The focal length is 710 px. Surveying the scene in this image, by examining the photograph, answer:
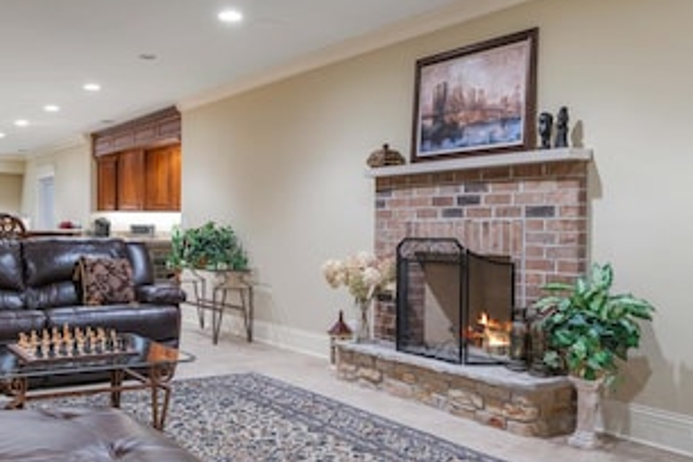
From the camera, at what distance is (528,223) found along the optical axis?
13.8 ft

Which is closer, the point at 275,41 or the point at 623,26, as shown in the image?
the point at 623,26

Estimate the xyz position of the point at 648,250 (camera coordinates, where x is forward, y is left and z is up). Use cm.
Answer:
(374, -153, -10)

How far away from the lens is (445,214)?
15.5 ft

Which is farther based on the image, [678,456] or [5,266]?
[5,266]

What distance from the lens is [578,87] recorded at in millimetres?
4048

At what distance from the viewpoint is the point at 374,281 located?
4.96 meters

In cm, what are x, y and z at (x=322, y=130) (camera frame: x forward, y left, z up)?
(593, 21, 84)

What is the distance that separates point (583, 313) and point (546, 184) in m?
0.85

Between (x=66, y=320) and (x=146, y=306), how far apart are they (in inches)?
24.9

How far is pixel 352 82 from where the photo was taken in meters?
5.63

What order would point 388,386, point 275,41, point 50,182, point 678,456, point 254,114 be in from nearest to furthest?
point 678,456, point 388,386, point 275,41, point 254,114, point 50,182

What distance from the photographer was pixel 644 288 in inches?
148

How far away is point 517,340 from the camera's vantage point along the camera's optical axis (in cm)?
419

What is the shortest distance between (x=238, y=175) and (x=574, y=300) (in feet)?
13.4

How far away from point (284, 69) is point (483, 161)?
2586 mm

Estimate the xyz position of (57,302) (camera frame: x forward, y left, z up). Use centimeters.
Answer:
(516, 214, -53)

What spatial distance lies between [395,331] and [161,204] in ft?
16.0

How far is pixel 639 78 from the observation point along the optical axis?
3.77 meters

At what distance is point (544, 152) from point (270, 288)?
10.7 feet

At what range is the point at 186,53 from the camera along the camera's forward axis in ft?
19.1

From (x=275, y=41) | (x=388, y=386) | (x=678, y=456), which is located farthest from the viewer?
(x=275, y=41)

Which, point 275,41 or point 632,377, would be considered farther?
point 275,41
